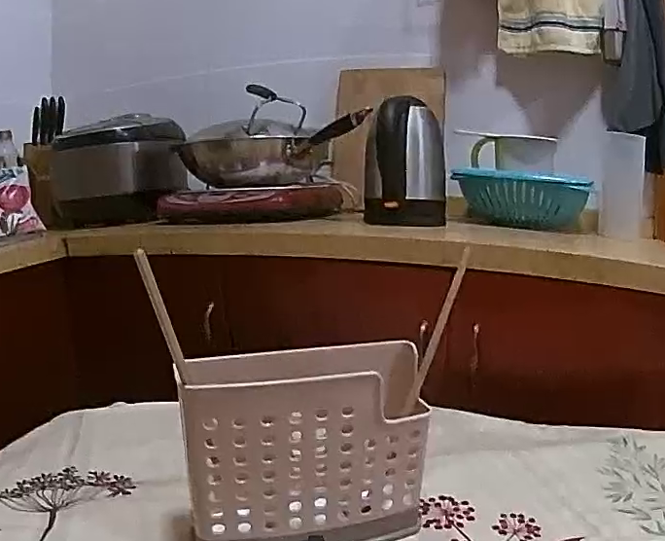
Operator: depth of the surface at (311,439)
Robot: about 39.4 cm
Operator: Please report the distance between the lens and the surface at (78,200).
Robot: about 118.5 cm
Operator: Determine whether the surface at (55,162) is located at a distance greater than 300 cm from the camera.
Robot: no
